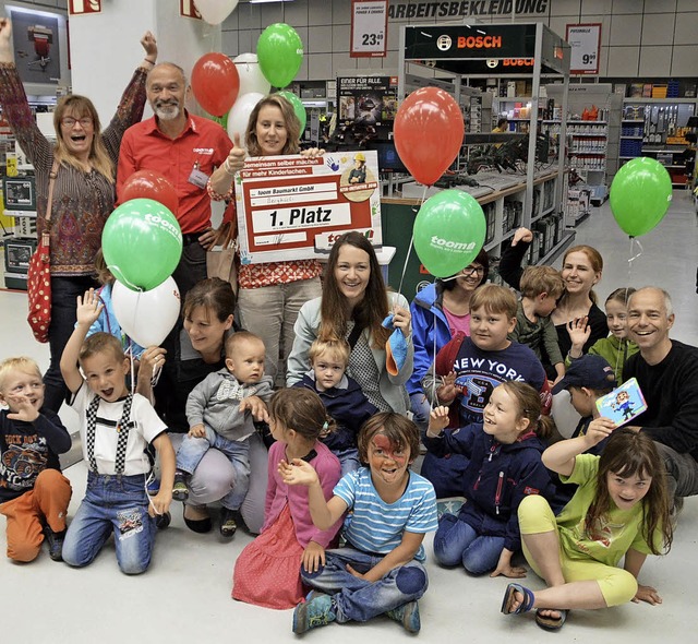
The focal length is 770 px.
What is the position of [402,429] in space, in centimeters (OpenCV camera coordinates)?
(17, 34, 239)

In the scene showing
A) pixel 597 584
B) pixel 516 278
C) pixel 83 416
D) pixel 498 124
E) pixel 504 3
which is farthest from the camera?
pixel 504 3

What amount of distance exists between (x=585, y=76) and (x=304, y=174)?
1794 cm

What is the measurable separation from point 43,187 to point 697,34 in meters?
17.8

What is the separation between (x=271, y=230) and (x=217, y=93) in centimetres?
105

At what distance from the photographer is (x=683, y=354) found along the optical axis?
9.27 feet

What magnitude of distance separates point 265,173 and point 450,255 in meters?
0.95

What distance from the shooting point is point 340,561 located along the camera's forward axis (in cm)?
246

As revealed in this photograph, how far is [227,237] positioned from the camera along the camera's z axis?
11.5 feet

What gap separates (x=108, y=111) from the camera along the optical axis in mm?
4258

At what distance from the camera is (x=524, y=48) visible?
22.1ft

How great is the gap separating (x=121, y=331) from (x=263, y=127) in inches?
41.0

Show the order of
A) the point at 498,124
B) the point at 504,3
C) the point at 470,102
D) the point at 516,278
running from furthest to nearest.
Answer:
the point at 504,3
the point at 498,124
the point at 470,102
the point at 516,278

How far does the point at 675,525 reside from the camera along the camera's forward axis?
9.75 ft

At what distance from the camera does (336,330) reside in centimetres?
290

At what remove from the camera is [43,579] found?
8.48ft

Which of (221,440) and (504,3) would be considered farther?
(504,3)

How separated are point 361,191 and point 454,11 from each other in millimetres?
15596

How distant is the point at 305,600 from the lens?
2.38m

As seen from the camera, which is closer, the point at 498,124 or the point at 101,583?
the point at 101,583

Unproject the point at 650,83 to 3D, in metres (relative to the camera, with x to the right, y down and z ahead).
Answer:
(7.22, -5.71, 18.33)

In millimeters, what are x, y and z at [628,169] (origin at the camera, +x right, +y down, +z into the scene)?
(1187, -646, 3248)

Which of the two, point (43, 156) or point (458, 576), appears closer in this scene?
point (458, 576)
